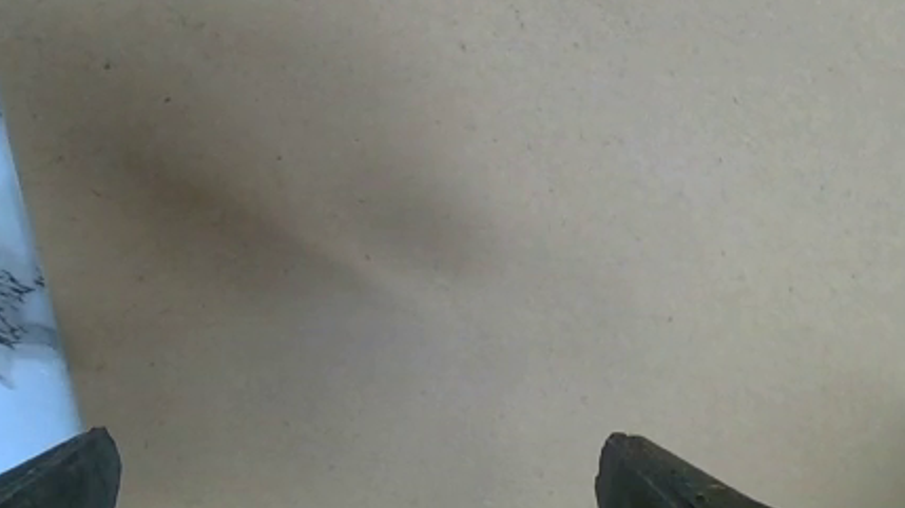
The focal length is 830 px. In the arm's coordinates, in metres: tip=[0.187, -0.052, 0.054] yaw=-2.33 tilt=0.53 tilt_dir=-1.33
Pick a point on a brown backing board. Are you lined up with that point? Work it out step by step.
Brown backing board: at (448, 161)
Going straight down, the gripper lands at: (311, 358)
Gap right in the picture ≈ 0.032 m
Gap up in the picture ≈ 0.042 m
Picture right, in the arm's axes = (cos(yaw), sin(yaw)) = (cos(-2.33), sin(-2.33)) = (-0.688, -0.725)
Picture up, in the arm's axes = (-sin(yaw), cos(yaw)) = (0.725, -0.688)
Move = gap right × picture right + gap up × picture up = 0.032 × (-0.688, -0.725) + 0.042 × (0.725, -0.688) = (0.008, -0.052) m
Target = tip + move = (0.187, -0.052) + (0.008, -0.052) = (0.195, -0.104) m
Length of the move = √(0.008² + (-0.052)²) = 0.053 m
Lined up (within 0.02 m)? 0.053 ≥ 0.02, so no
